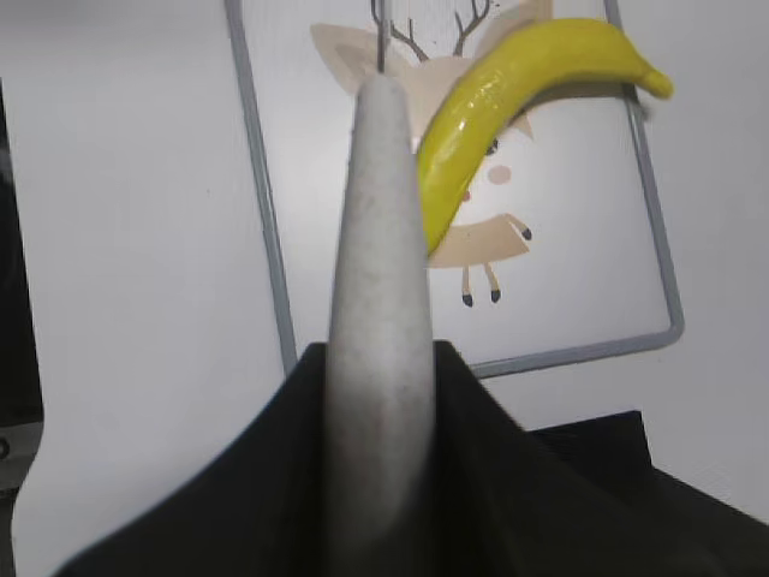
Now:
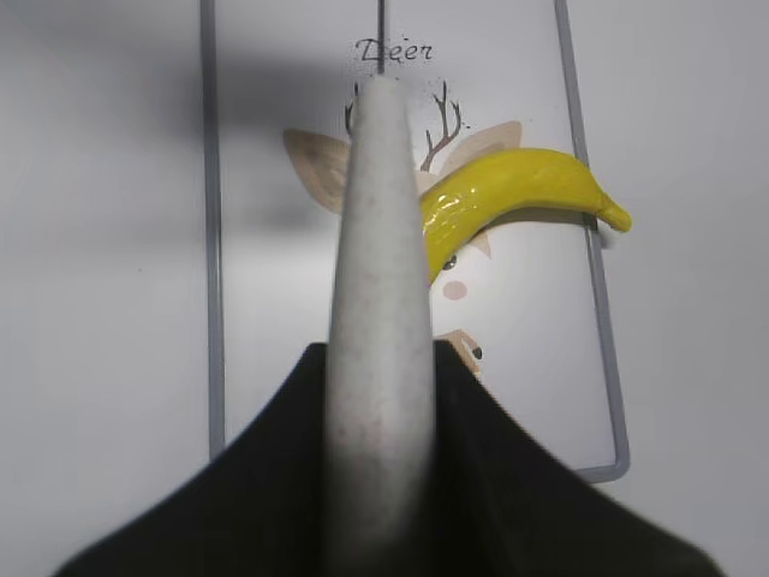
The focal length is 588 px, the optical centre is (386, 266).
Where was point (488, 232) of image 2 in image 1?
[528, 112]
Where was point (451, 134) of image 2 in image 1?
[480, 14]
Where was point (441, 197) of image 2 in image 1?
[480, 77]
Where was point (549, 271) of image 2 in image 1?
[592, 146]
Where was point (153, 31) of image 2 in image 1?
out of view
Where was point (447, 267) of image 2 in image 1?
[490, 152]
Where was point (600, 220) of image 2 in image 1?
[640, 89]
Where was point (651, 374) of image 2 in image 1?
[700, 239]
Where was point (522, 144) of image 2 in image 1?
[554, 16]
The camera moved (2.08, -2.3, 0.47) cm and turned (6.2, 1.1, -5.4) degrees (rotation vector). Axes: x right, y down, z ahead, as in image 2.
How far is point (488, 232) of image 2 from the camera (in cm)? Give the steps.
Match in image 1: (528, 112)
Lens distortion: small
With the camera's turn undone = (528, 112) rotated by (-6.2, -1.1, 5.4) degrees = (524, 192)
Disparity in y = 192 - 232 = -40 px
Pixels from centre = 192 - 266 = -74 px
Depth = (focal length * move down - pixels from centre * move ahead) / disparity = (588 * (-2.3) - (-74) * 0.47) / (-40) = (-1352.4 - (-34.78)) / (-40) = -1317.62 / (-40) = 32.9 cm
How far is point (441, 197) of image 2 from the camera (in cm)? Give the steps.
Match in image 1: (480, 77)
Lens distortion: small
With the camera's turn undone = (480, 77) rotated by (-6.2, -1.1, 5.4) degrees = (480, 154)
Disparity in y = 154 - 197 = -43 px
Pixels from centre = 154 - 266 = -112 px
Depth = (focal length * move down - pixels from centre * move ahead) / disparity = (588 * (-2.3) - (-112) * 0.47) / (-43) = (-1352.4 - (-52.64)) / (-43) = -1299.76 / (-43) = 30.2 cm
